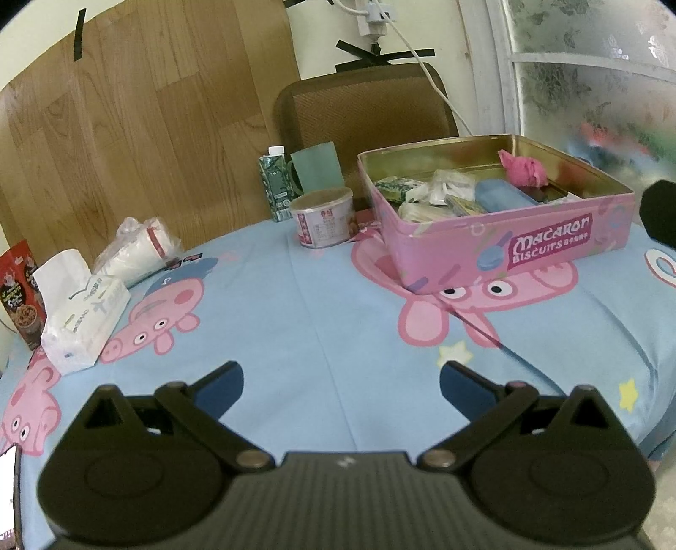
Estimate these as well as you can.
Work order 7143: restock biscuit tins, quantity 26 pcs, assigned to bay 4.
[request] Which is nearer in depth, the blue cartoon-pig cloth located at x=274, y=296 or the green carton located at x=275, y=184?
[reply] The blue cartoon-pig cloth.
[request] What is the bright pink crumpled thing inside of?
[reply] The open macaron biscuits tin.
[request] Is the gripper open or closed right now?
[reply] The gripper is open.
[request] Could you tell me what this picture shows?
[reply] A black gripper faces a table with a patterned cloth, holding an open tin of assorted items, a mug, a tissue pack and several other packages, with a chair behind it.
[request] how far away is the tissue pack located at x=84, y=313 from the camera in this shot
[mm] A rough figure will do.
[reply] Roughly 293 millimeters.
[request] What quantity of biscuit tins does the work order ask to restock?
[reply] The work order asks for 26 pcs.
